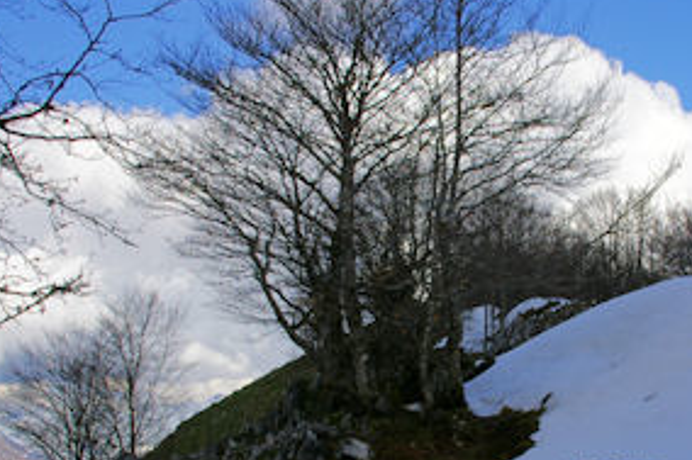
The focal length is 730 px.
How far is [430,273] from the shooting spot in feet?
46.2

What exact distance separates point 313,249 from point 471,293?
10.9 ft

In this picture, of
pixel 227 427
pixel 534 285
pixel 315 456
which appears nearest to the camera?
pixel 315 456

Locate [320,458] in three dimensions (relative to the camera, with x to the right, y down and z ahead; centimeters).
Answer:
(-41, 378, 1195)

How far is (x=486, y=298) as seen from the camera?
633 inches

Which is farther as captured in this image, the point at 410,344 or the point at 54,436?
the point at 54,436

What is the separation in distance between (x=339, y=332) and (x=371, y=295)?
1.09m

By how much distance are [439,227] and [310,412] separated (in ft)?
15.6

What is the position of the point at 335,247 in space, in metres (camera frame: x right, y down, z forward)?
(-0.17, 0.37, 14.97)

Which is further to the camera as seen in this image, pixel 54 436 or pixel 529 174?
pixel 54 436

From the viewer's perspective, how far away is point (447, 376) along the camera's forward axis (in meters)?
14.3

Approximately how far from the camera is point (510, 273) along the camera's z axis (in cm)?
1484

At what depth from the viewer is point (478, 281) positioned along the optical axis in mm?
14604

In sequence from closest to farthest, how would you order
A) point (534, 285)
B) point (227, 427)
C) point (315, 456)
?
point (315, 456), point (534, 285), point (227, 427)

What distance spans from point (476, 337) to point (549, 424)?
93.0ft

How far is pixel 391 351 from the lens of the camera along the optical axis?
15552 mm

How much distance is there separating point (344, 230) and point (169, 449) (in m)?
19.9

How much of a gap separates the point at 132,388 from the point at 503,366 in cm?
2015

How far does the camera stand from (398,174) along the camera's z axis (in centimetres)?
1506

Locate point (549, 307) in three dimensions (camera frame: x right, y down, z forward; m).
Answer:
(9.23, 3.51, 32.00)

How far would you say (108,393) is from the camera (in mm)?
31976

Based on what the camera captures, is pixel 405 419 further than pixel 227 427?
No

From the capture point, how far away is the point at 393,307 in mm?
14938
